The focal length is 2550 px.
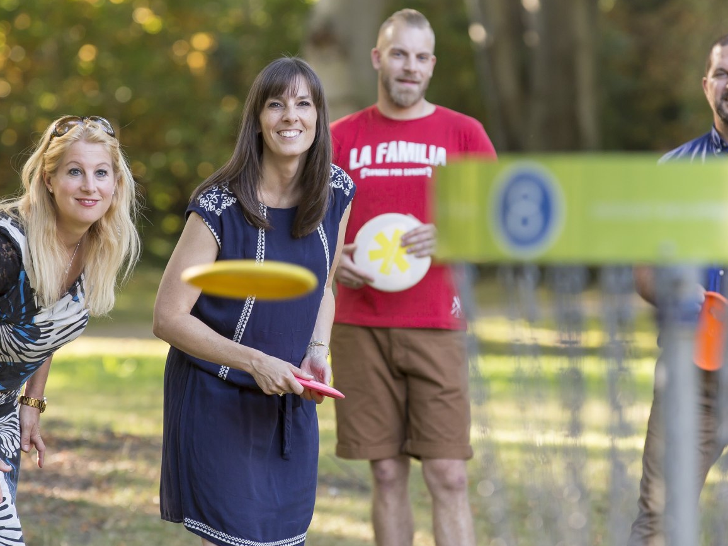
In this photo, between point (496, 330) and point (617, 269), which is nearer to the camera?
point (617, 269)

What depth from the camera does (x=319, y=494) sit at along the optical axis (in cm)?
1474

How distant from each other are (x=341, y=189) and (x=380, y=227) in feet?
5.08

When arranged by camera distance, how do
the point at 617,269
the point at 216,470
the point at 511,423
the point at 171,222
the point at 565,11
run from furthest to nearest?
1. the point at 171,222
2. the point at 565,11
3. the point at 511,423
4. the point at 216,470
5. the point at 617,269

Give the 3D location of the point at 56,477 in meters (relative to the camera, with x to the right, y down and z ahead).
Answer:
(-1.83, 1.22, 15.21)

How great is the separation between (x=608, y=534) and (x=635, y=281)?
3869 mm

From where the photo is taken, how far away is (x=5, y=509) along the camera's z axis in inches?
285

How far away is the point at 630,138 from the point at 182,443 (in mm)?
50852

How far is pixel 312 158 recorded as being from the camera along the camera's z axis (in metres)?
7.71

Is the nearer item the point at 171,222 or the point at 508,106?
the point at 508,106

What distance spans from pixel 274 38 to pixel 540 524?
52.9 meters

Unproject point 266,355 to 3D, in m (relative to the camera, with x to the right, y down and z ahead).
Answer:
(-0.27, 0.22, 6.94)

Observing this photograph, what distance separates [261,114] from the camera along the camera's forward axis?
301 inches

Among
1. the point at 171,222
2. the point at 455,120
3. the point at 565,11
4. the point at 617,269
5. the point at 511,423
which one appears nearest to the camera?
the point at 617,269

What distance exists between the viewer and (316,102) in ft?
25.2

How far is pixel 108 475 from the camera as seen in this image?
15.4 m

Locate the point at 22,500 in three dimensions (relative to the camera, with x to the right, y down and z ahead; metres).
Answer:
(-1.88, 1.26, 14.05)

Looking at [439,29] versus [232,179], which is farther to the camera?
[439,29]

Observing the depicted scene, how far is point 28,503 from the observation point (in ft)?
45.7

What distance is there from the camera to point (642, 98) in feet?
188

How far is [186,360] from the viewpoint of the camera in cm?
747

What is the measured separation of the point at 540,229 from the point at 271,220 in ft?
10.9

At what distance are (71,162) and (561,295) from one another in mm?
2887
